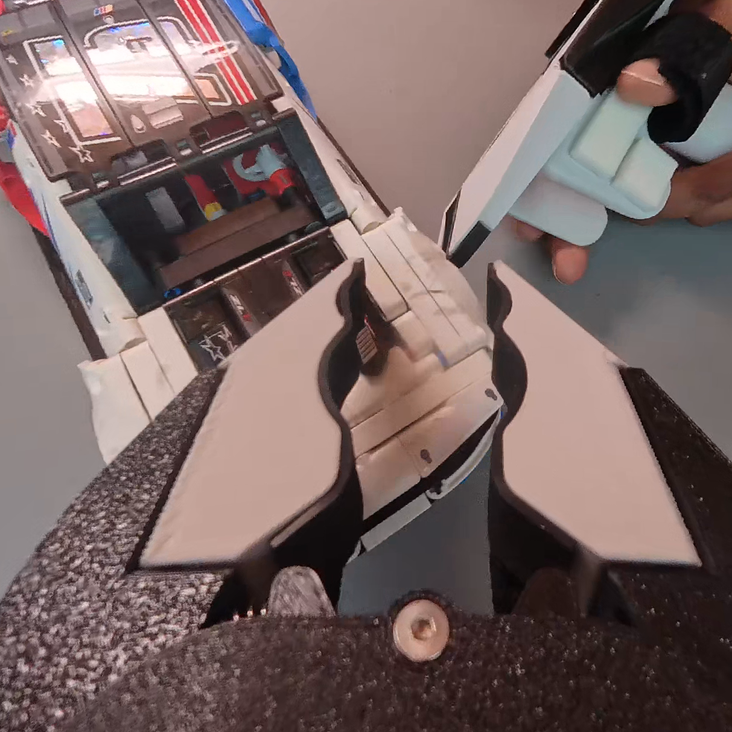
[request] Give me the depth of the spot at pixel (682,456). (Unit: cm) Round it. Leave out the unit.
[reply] 7
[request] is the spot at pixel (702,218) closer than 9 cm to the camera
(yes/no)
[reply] no
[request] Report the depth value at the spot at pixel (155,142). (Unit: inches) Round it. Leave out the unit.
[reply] 6
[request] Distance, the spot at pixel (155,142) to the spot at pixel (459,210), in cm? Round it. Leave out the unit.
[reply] 10
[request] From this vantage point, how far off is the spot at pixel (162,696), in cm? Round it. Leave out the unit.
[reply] 5
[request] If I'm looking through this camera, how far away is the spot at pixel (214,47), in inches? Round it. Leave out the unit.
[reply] 6
